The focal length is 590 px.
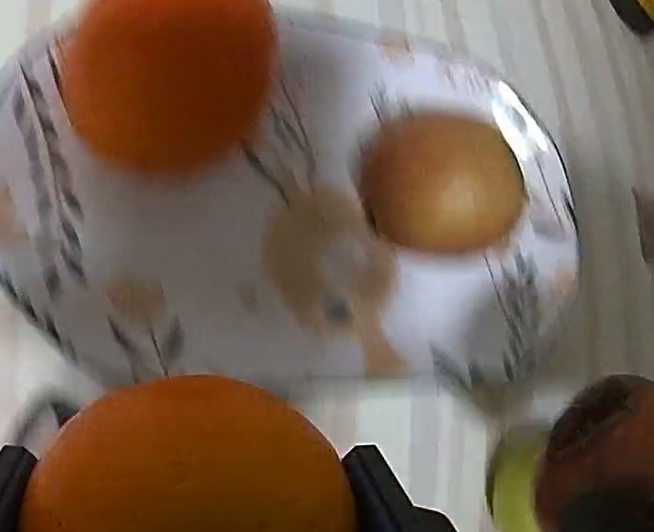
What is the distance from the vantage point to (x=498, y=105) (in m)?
0.295

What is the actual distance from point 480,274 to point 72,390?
19.7 cm

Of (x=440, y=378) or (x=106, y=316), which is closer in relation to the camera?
(x=106, y=316)

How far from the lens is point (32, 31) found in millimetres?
228

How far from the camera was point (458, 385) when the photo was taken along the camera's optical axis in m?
0.282

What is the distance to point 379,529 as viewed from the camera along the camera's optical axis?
0.303 feet

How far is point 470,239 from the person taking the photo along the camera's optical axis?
228 millimetres

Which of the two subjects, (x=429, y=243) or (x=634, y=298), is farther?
(x=634, y=298)

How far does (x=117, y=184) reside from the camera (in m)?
0.225

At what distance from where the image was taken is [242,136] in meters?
0.215

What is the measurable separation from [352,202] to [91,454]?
0.196 metres

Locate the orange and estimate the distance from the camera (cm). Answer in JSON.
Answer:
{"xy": [188, 531], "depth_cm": 8.2}

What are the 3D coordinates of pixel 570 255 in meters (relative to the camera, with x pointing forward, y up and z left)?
(0.288, 0.007, -0.128)

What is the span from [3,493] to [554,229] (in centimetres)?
27.8

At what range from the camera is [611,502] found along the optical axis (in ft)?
0.449

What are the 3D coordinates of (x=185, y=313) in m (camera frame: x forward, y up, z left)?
(0.221, -0.018, 0.055)

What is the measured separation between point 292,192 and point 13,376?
141 millimetres

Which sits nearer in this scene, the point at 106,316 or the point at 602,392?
the point at 602,392
